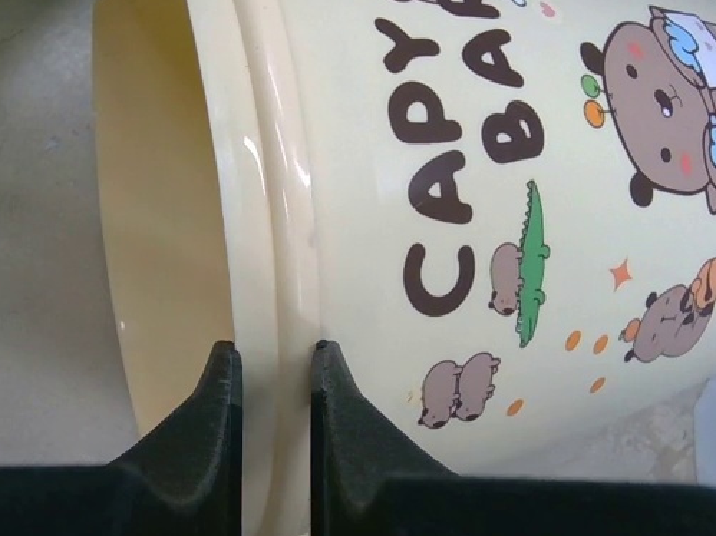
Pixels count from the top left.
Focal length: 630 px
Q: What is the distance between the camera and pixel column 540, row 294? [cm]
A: 17.9 centimeters
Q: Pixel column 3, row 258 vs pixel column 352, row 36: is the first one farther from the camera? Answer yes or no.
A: yes
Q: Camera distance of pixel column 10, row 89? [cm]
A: 31.4 centimeters
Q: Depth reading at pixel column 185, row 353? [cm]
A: 26.9 centimeters
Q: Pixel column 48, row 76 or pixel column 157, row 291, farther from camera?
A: pixel column 48, row 76
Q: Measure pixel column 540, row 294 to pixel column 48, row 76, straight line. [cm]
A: 28.4 centimeters
